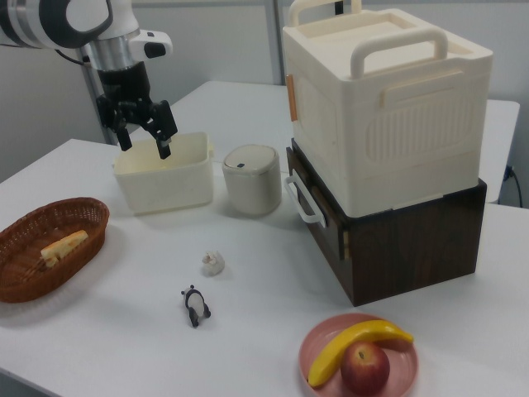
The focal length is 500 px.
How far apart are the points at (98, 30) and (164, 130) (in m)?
0.187
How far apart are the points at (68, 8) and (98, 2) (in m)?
0.050
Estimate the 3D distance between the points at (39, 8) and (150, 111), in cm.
24.5
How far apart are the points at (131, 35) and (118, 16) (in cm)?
3.3
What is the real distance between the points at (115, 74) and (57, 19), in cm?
15.0
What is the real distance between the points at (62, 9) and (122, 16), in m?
0.115
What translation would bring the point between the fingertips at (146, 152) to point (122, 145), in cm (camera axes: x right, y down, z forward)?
-4.5, -1.4, 0.6
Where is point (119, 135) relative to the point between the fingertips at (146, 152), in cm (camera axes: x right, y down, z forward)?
-4.7, -3.0, -0.6
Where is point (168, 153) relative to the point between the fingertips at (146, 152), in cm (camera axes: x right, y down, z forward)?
4.5, 0.5, -3.4
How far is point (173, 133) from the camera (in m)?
0.841
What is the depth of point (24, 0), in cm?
64.5
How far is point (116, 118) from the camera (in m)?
0.861
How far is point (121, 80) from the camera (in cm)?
78.5
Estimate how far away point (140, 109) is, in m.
0.827
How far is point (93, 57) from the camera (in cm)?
76.5
